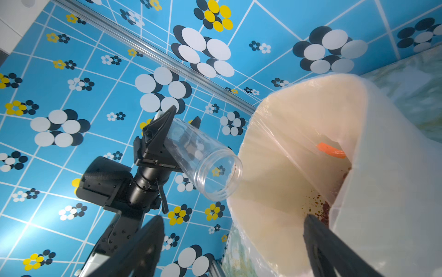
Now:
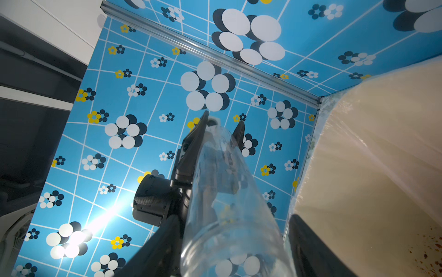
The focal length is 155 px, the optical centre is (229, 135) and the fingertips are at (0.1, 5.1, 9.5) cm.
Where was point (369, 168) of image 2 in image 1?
[276, 151]
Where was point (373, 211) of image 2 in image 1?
[280, 181]
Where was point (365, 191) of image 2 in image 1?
[275, 167]
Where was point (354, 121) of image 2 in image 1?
[267, 119]
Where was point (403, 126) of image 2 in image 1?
[290, 123]
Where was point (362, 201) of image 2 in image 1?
[274, 174]
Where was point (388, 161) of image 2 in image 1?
[285, 146]
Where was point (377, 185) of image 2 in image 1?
[282, 163]
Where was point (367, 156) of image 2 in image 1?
[274, 142]
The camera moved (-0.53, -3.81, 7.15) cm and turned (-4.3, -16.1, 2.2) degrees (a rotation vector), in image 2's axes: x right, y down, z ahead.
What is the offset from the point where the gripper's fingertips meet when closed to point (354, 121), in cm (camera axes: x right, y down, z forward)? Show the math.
In image 1: (267, 119)
Lens distortion: small
With the camera's turn undone = (267, 119) rotated by (4.3, 16.1, -2.2) degrees = (318, 102)
Parallax in x = 318 - 354 = -36 px
Pixels from centre = 318 - 229 = 89 px
Depth = (focal length · move right - pixels from centre · move ahead) / parallax = (155 · (-0.53) - 89 · 7.15) / (-36) = (-82.15 - 636.35) / (-36) = -718.5 / (-36) = 20.0 cm
Right of the camera = (x - centre x) · depth / focal length = (354 - 229) · 20.0 / 155 = 16.1 cm
Down from the camera = (y - centre y) · depth / focal length = (121 - 135) · 20.0 / 155 = -1.8 cm
From the fingertips = (right, down, depth) - fingertips = (16.1, -1.8, 20.0) - (0.1, 5.1, 9.5) = (16.0, -6.9, 10.5) cm
Between the fingers? no
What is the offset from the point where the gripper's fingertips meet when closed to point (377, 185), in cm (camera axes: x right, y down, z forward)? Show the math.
In image 1: (282, 163)
Lens distortion: small
With the camera's turn undone = (282, 163) rotated by (4.3, 16.1, -2.2) degrees = (337, 151)
Parallax in x = 337 - 377 = -40 px
Pixels from centre = 337 - 229 = 108 px
Depth = (focal length · move right - pixels from centre · move ahead) / parallax = (155 · (-0.53) - 108 · 7.15) / (-40) = (-82.15 - 772.2) / (-40) = -854.35 / (-40) = 21.4 cm
Right of the camera ≈ 20.5 cm
Down from the camera ≈ 6.5 cm
From the fingertips = (right, down, depth) - fingertips = (20.5, 6.5, 21.4) - (0.1, 5.1, 9.5) = (20.4, 1.4, 11.9) cm
Between the fingers? no
